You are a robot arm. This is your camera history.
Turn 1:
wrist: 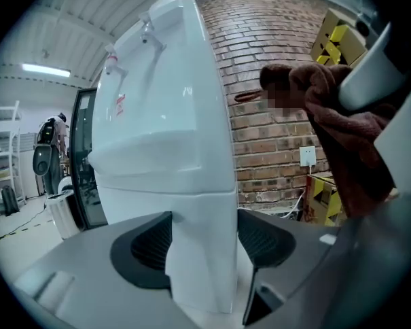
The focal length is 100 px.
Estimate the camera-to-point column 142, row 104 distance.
Somewhere near 5.4 inches.

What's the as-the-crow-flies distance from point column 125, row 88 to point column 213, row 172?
I get 9.9 inches.

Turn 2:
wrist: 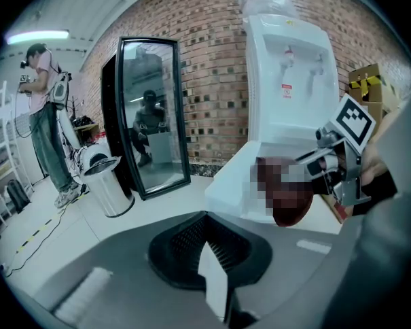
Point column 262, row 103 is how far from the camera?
I'd estimate 9.4 inches.

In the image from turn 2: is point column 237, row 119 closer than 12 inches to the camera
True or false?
false

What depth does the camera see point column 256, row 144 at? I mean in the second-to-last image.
Point column 256, row 144 sits about 17.0 inches away.

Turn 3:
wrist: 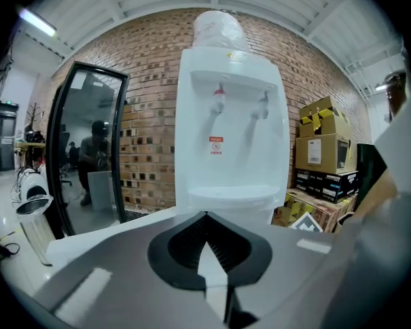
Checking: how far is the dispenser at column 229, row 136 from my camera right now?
Approximately 9.6 inches.

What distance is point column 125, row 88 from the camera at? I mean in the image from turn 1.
The camera is 5.9 inches from point column 125, row 88.

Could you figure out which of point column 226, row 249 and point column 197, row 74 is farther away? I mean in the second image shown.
It's point column 197, row 74.

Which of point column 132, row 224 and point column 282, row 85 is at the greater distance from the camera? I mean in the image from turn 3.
Point column 282, row 85 sits farther back.

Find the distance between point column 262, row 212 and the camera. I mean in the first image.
That's 17.4 inches.

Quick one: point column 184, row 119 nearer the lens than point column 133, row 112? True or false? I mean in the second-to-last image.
false

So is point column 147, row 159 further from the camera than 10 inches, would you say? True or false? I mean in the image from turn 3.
true

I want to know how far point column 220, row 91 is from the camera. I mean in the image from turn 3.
Looks like 7.2 inches.

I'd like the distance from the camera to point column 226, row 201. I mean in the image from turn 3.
Somewhere near 8.0 inches.

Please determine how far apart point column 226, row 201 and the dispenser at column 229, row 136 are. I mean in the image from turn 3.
It comes to 5.9 inches.

